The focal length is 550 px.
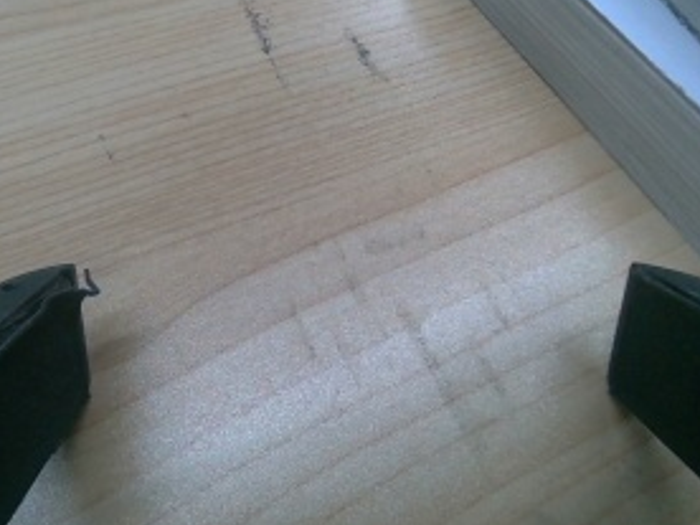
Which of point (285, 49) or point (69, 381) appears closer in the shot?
point (69, 381)

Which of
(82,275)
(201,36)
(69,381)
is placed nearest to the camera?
(69,381)

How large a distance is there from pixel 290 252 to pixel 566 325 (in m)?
0.054

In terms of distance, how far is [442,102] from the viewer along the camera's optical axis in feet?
0.422

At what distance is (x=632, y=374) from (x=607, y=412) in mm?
18

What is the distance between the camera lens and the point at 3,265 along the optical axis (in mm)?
103

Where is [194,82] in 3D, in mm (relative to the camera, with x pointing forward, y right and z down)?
(126, -37, -43)

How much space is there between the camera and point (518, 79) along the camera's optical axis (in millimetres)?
133

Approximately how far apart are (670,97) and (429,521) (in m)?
0.087

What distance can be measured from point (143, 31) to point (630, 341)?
12.5 centimetres

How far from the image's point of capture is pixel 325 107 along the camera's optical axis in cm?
12.6

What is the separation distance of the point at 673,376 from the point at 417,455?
0.040m

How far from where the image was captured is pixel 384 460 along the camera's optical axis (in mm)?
94

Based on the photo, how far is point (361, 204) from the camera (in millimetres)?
115

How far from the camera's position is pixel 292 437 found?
94 mm

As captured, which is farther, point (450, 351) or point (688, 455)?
point (450, 351)

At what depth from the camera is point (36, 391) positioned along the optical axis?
2.70 inches

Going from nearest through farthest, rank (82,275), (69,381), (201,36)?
(69,381) < (82,275) < (201,36)

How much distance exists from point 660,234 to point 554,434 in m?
0.049

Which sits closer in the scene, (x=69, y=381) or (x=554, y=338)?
(x=69, y=381)

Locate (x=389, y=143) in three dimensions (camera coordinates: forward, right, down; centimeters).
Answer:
(12.3, 0.8, -2.6)

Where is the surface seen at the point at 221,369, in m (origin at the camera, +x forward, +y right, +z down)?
(0.098, -0.023, 0.019)

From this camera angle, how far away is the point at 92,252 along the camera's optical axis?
10.6 cm
